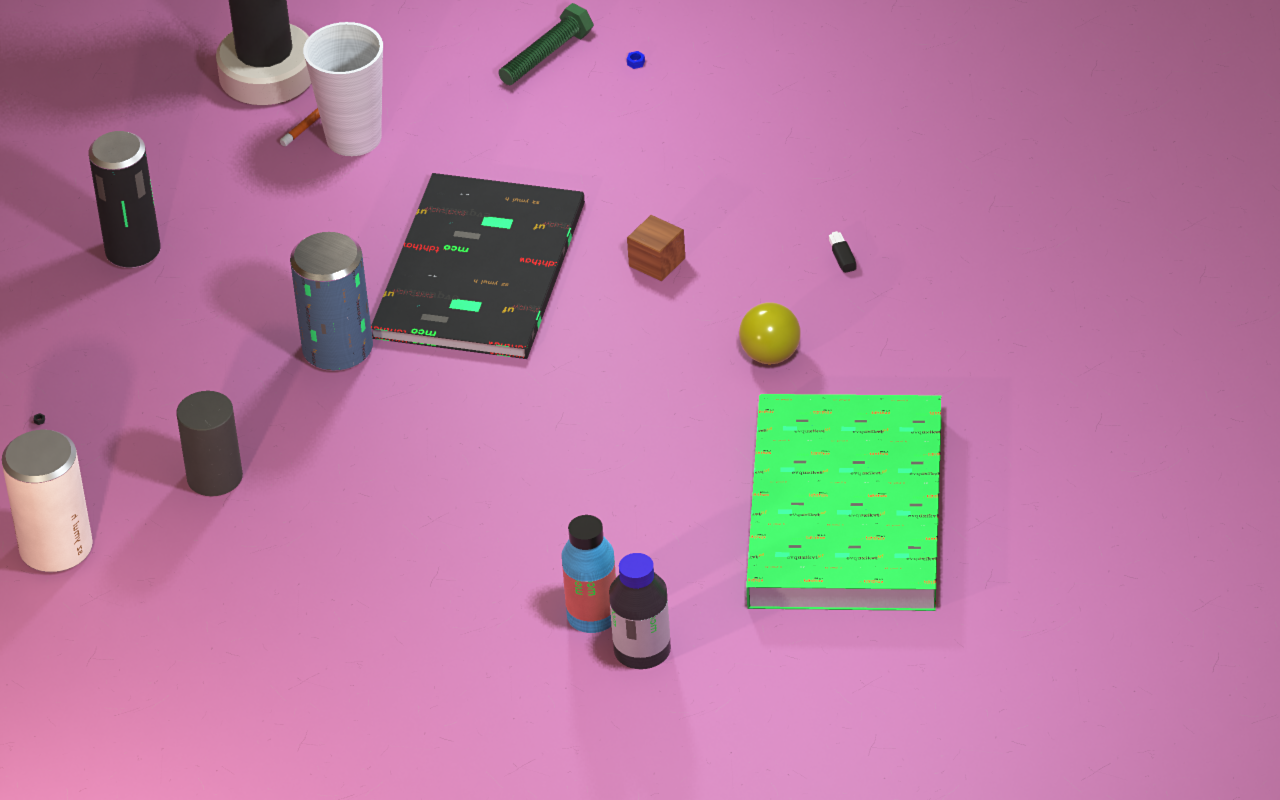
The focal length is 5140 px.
In camera coordinates, the nut at (635, 59) has a depth of 5.1 m.
Along the camera's viewing axis, the cube at (656, 247) is 4.8 m out.
The z-distance from the camera to the cup at (347, 85) is 4.9 m.
From the lens, pixel (384, 113) is about 5.0 m away.
As far as I can tell, the book at (845, 503) is 4.6 m from the camera.
The distance between the lens and pixel (925, 247) is 4.8 m.
